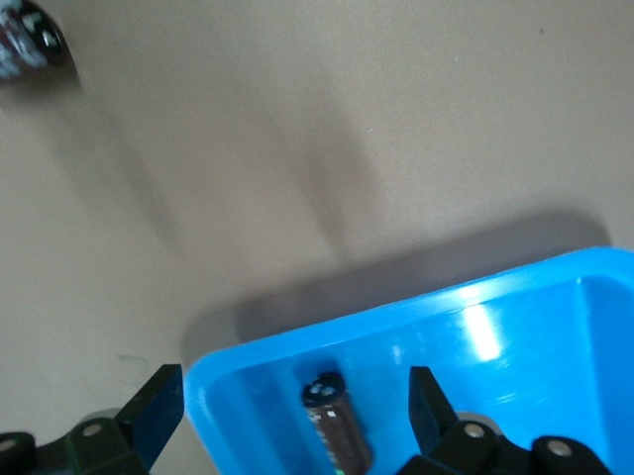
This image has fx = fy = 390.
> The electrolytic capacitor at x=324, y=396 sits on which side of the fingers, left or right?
right
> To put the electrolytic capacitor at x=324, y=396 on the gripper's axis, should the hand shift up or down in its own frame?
down
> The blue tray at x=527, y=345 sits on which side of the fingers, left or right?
right
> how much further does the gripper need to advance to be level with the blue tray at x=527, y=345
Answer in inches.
2.7 in
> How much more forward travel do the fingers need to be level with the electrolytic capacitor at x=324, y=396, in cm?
6.0 cm
